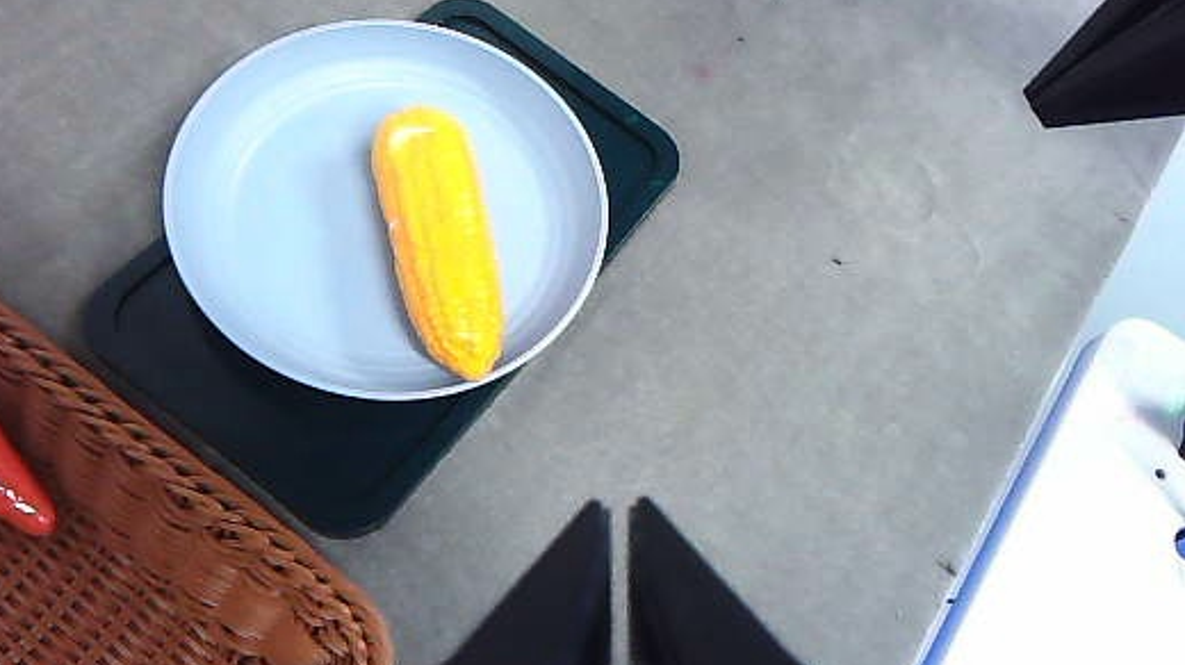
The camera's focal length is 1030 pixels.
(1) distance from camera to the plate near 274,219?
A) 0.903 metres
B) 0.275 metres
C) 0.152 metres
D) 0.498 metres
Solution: D
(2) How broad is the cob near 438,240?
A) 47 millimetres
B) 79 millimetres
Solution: A
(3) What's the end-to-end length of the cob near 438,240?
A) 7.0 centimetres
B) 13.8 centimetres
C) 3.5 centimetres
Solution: B
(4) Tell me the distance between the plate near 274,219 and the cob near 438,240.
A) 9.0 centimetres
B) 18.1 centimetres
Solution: A
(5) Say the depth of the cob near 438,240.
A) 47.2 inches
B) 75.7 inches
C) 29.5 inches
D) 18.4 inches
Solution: D
